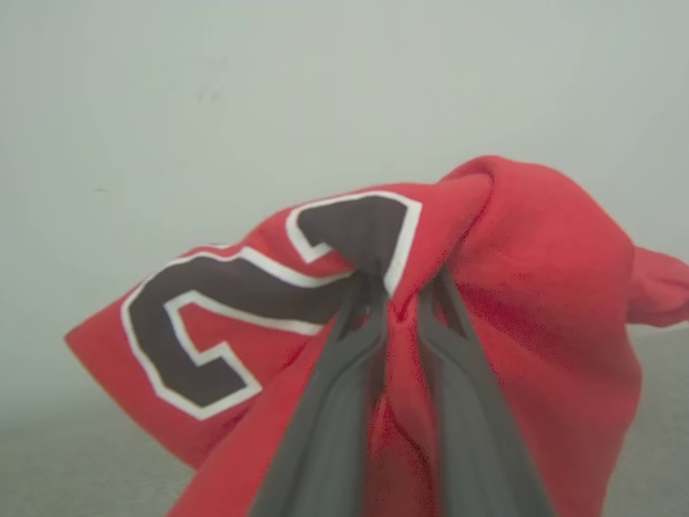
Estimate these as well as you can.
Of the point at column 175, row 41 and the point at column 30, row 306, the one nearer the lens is the point at column 175, row 41.
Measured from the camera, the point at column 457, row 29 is 47 centimeters away.
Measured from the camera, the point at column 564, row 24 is 48 centimeters away.
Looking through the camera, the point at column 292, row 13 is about 44 centimeters away.
